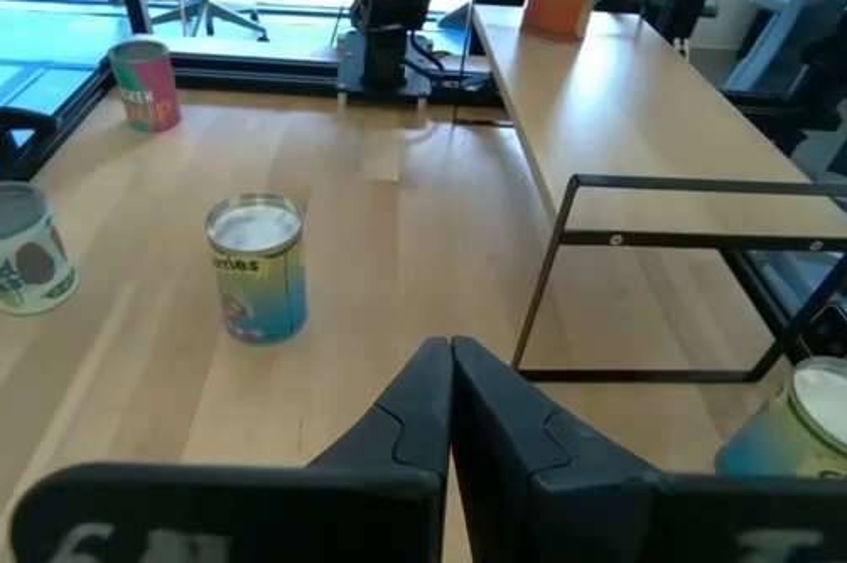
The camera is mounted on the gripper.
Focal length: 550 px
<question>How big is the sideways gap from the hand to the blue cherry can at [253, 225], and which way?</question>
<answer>For the fingers to line up with the blue cherry can at [253, 225], the hand should shift 0.112 m to the left.</answer>
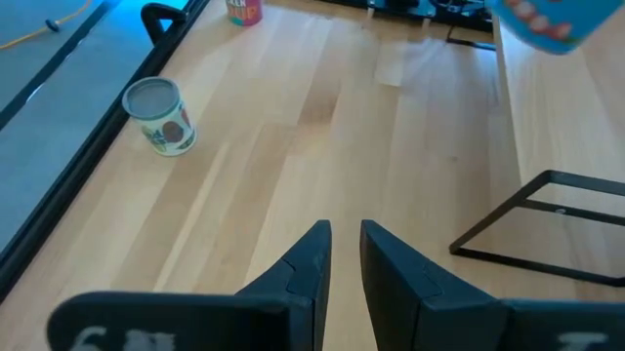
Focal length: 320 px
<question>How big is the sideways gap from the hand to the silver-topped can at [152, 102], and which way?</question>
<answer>For the fingers to line up with the silver-topped can at [152, 102], the hand should shift 0.207 m to the left.</answer>
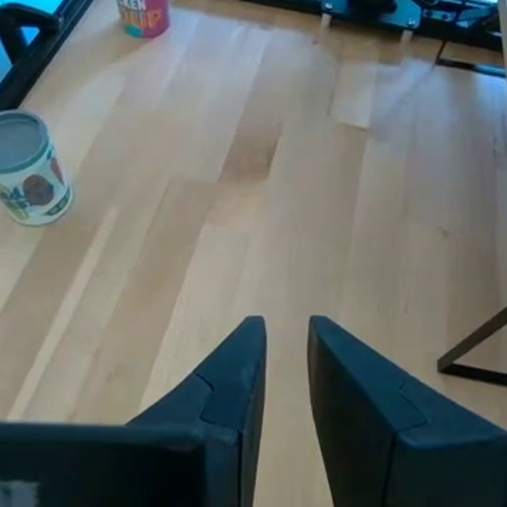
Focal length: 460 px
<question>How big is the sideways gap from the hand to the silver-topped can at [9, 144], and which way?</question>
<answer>For the fingers to line up with the silver-topped can at [9, 144], the hand should shift 0.207 m to the left.</answer>
